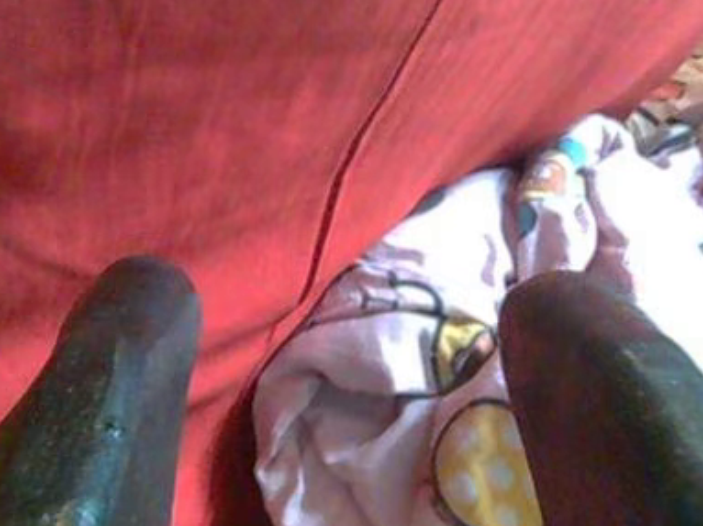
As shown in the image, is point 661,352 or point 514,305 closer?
point 661,352

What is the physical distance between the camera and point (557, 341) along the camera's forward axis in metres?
0.089

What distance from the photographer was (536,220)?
483 millimetres

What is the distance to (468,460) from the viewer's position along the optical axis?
36.4cm

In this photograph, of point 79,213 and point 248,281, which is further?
point 248,281

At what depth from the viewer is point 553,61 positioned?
0.381 m

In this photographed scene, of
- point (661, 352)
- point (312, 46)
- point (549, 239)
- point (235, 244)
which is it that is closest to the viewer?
point (661, 352)

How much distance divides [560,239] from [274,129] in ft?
1.049

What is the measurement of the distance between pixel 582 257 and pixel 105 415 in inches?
16.64

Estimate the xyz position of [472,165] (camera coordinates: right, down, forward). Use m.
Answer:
(0.077, -0.063, 0.487)

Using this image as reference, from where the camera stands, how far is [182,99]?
0.479 feet

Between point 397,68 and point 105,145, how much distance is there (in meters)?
0.102

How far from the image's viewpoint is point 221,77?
0.150m

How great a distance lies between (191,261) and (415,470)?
22.2cm

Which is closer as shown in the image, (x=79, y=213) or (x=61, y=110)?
(x=61, y=110)

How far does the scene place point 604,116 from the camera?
671mm

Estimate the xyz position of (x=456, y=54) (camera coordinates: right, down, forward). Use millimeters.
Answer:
(34, -70, 248)

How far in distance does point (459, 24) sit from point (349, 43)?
6.1cm

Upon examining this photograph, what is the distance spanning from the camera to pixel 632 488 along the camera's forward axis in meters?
0.069

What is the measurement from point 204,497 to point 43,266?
26.5 cm

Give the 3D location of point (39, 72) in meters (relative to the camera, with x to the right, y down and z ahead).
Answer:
(-0.050, -0.031, 0.115)

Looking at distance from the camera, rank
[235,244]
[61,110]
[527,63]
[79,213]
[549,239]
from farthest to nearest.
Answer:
[549,239] > [527,63] > [235,244] > [79,213] > [61,110]

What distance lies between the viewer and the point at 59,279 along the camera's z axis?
6.11 inches
